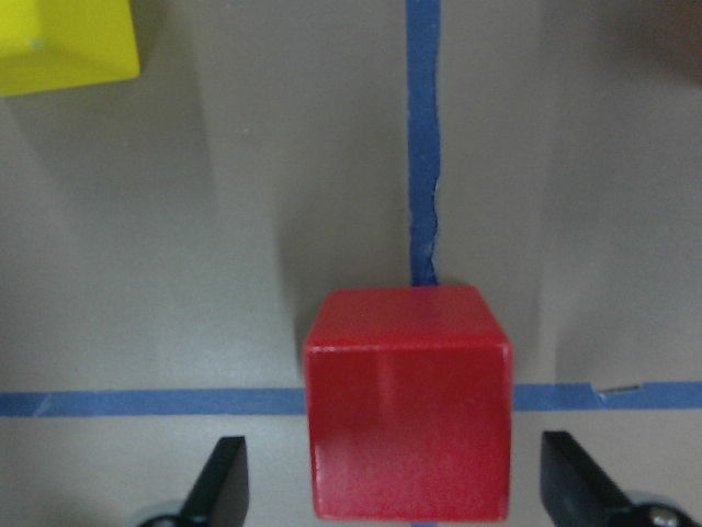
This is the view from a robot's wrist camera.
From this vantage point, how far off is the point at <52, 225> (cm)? 16.9 cm
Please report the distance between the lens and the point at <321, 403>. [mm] 121 mm
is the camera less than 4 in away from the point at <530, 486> no
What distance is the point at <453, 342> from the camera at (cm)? 11.7 cm
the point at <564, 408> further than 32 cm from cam no
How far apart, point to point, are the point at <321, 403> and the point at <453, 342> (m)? 0.034 m
